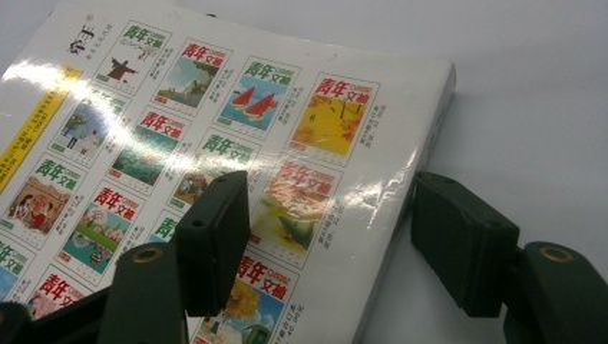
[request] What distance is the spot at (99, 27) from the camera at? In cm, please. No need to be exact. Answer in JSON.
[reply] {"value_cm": 15}
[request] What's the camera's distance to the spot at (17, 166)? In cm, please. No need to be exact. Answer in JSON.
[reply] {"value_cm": 15}
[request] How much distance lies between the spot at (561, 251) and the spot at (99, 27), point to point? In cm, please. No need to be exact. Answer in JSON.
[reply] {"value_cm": 20}
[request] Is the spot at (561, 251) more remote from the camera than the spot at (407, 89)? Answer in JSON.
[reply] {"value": false}
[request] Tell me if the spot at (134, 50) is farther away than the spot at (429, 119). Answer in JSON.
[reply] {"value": true}
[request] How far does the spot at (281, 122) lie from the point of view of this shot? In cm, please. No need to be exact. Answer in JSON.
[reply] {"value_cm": 12}
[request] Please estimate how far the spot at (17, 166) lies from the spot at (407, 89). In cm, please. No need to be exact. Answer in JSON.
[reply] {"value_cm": 18}
